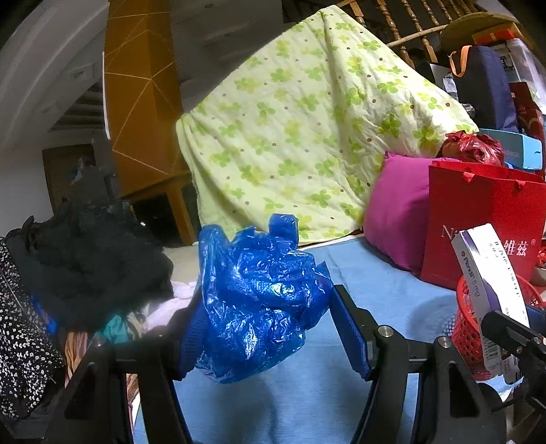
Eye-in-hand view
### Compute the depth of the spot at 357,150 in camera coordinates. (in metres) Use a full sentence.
The range from the camera to the spot at 357,150 is 0.934 metres.

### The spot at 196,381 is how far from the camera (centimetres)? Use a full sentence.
Measured from the camera, the spot at 196,381 is 37.0 centimetres away.

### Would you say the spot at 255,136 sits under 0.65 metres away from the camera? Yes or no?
No.

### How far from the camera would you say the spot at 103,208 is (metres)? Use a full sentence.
The camera is separated from the spot at 103,208 by 0.871 metres.

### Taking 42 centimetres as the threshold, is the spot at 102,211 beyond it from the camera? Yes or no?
Yes.

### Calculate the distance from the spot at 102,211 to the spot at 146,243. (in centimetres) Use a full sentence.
The real-world distance between the spot at 102,211 and the spot at 146,243 is approximately 33.3 centimetres.

